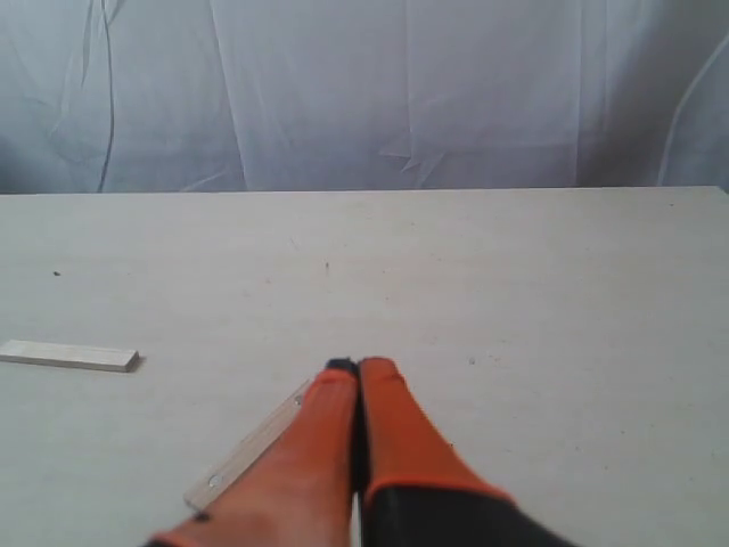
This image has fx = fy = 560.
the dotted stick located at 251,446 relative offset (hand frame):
Left by 6.8 cm, down by 17.2 cm and forward by 19.4 cm
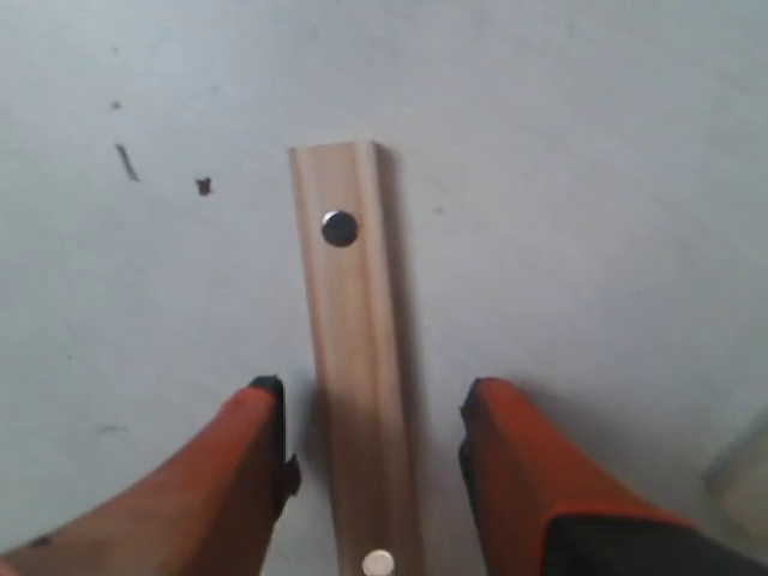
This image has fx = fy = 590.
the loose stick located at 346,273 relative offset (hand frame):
Left by 0.6 cm, up by 3.0 cm and forward by 0.6 cm
